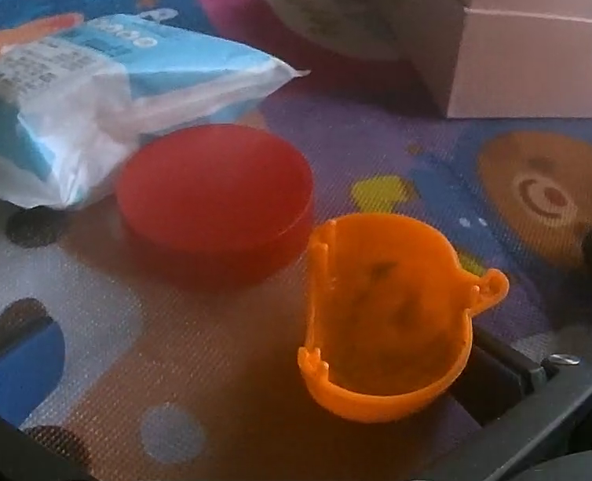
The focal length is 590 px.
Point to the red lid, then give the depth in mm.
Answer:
(216, 194), 180 mm

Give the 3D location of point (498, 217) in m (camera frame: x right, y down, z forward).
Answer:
(0.072, -0.007, 0.200)

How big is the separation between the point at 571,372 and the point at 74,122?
0.493 feet

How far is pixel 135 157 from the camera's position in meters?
0.19

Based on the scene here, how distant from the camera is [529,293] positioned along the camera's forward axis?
0.577 ft

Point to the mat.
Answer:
(166, 293)

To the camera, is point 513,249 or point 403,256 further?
point 513,249

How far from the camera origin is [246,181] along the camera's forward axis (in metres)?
0.18

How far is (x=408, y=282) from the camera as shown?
0.464 ft

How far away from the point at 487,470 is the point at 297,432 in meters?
0.08

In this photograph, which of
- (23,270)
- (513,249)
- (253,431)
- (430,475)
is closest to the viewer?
(430,475)

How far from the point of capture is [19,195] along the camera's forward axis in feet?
0.49

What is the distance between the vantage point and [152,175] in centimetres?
18.4

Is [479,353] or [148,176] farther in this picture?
[148,176]

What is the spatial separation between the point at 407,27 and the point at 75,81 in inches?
6.91

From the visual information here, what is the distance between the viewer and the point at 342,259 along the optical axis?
145 mm

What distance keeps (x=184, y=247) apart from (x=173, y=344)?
28 mm

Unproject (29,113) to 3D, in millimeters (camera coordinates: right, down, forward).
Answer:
(-77, -36, 156)

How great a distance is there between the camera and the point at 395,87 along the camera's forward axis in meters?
0.26
